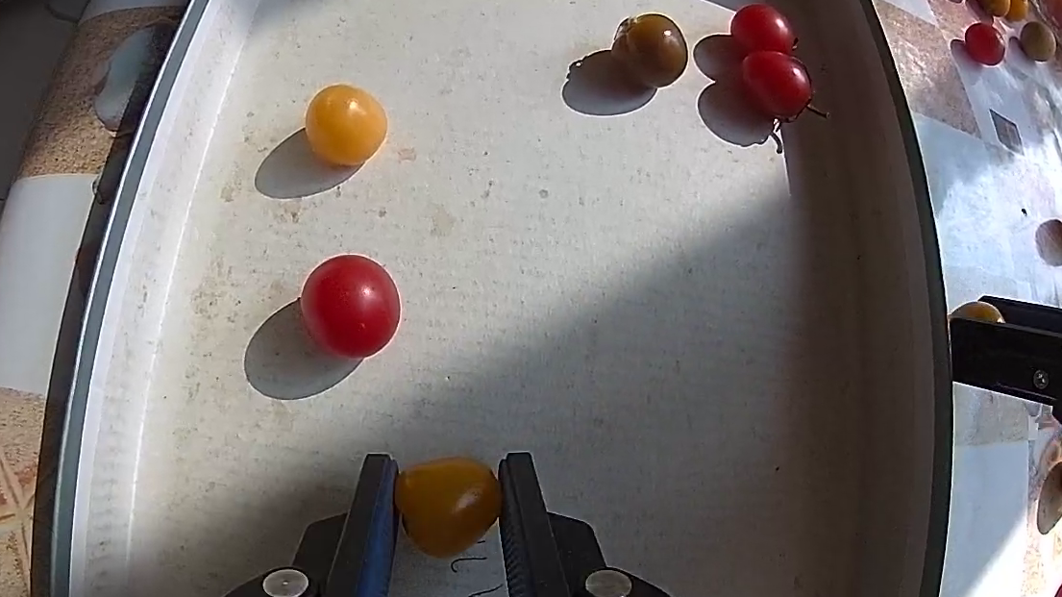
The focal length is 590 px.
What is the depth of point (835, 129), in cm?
16.7
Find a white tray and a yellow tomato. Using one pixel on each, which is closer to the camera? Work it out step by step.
White tray: at (707, 332), depth ≈ 14.7 cm
Yellow tomato: at (451, 501), depth ≈ 11.1 cm
Compare the depths: 11.1 < 14.7
Closer: yellow tomato
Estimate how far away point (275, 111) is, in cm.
15.8
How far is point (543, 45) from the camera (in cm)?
16.7
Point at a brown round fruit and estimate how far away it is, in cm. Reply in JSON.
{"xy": [648, 49], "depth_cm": 14.8}
